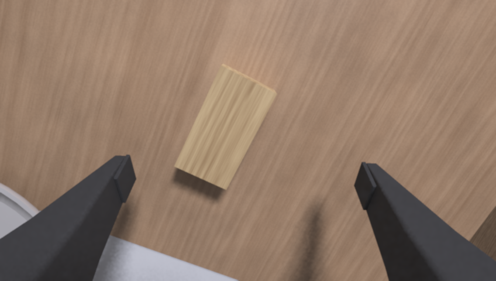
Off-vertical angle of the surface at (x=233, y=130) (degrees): 90
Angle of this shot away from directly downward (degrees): 17
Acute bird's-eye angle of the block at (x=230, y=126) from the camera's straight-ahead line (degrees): 28
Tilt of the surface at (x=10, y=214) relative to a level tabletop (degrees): 0
